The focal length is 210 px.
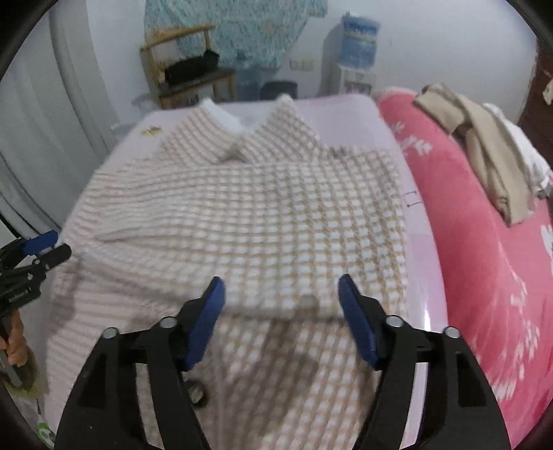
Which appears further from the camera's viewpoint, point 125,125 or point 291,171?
point 125,125

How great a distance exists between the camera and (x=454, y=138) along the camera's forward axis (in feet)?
0.86

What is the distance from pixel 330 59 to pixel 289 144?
1.42 meters

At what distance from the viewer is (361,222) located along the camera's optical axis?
0.600 feet

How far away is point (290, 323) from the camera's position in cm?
15.7

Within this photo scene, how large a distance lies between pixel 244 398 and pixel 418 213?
0.847 ft

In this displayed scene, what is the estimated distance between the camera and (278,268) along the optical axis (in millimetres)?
165

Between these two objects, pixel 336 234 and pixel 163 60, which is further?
pixel 163 60

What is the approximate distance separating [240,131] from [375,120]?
9.41 inches

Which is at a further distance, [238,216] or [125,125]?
[125,125]

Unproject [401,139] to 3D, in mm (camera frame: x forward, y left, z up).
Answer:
(289, -193, 139)

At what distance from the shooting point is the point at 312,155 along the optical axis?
25.3 centimetres

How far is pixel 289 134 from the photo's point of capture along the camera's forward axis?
0.883ft

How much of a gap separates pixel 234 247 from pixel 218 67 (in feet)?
3.72

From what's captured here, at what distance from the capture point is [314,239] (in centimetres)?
18.1

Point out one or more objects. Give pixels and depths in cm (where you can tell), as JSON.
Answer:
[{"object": "pink blanket", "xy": [484, 242]}, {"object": "large beige-and-white checked coat", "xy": [262, 214], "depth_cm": 20.1}]

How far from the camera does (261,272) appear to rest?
164 mm

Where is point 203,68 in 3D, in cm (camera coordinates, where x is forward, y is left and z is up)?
(82.6, 39.7, 79.8)
